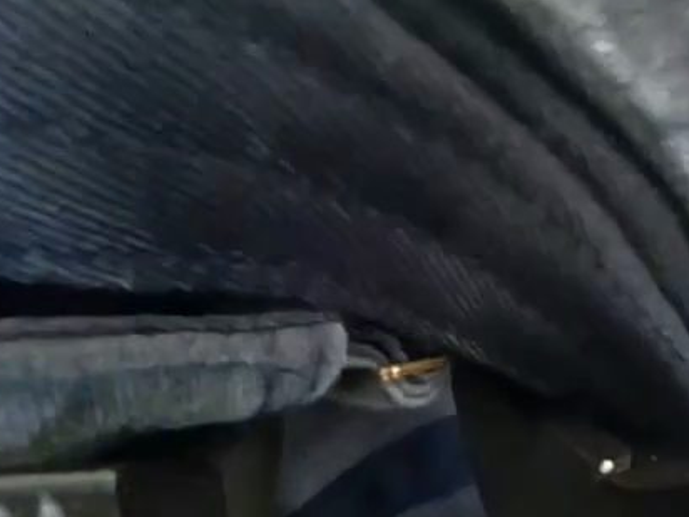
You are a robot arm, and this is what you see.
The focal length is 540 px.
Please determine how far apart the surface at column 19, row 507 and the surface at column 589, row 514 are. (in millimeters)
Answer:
59 mm.
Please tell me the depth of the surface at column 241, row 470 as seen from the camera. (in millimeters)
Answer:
66 mm.
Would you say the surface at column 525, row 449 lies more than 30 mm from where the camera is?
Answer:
Yes.
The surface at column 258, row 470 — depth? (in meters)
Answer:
0.076 m.
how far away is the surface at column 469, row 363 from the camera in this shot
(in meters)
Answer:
0.089 m.
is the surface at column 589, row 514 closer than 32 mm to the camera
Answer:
No.
